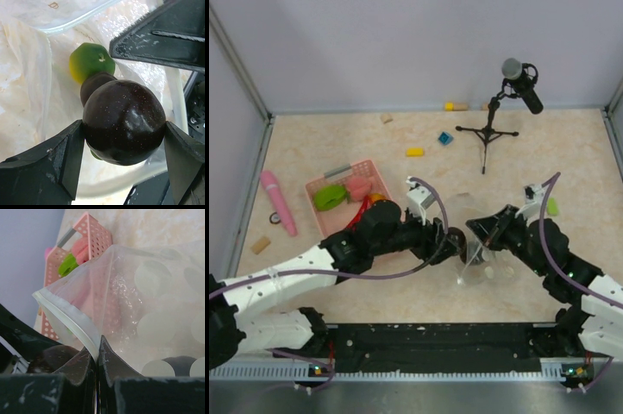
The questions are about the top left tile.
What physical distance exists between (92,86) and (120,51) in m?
0.086

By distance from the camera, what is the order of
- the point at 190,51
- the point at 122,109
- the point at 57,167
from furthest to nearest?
the point at 190,51, the point at 122,109, the point at 57,167

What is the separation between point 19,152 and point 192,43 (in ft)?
0.854

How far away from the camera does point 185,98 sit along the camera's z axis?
410 mm

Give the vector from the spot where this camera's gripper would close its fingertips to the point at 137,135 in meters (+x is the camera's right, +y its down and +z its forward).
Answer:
(0.005, 0.002, -0.031)

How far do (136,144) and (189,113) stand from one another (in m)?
0.335

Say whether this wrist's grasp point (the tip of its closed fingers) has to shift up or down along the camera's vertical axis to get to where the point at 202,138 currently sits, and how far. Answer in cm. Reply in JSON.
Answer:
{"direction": "down", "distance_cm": 6.4}

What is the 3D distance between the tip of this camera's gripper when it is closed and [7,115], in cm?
20.3

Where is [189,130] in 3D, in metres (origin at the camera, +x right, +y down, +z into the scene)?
(0.196, 0.062, 0.394)

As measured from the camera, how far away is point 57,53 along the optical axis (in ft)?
1.089

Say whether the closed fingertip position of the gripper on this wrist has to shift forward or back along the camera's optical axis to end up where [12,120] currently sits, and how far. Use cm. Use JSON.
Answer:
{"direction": "forward", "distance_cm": 13.3}

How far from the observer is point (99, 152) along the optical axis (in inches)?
5.02

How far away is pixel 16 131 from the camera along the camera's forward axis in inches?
11.01

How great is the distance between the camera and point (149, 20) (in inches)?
5.28

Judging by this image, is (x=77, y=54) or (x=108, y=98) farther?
(x=77, y=54)

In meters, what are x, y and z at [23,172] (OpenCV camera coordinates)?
(-0.025, 0.022, 0.061)

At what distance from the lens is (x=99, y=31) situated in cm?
37.4

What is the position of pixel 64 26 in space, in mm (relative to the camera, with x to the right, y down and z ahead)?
(-69, -140, 347)

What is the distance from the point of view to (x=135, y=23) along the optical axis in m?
0.142

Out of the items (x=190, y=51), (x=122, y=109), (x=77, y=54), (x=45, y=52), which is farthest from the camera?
(x=45, y=52)

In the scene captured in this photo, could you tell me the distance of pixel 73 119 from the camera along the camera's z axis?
31.4 centimetres

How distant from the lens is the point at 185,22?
13.5 centimetres

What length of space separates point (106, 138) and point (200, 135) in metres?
0.363

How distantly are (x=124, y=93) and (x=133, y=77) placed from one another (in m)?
0.253

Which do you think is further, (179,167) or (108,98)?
(108,98)

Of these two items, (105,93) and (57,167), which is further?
(105,93)

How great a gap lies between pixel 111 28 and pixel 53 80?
17.1 cm
